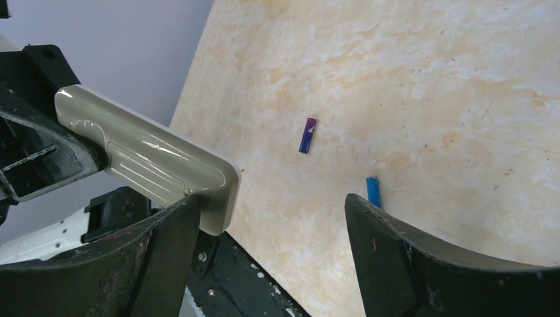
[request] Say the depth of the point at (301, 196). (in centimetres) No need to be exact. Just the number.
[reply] 34
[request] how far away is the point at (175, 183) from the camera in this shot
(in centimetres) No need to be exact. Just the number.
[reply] 15
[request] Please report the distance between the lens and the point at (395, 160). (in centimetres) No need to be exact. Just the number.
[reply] 26
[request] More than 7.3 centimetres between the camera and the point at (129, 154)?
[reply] yes
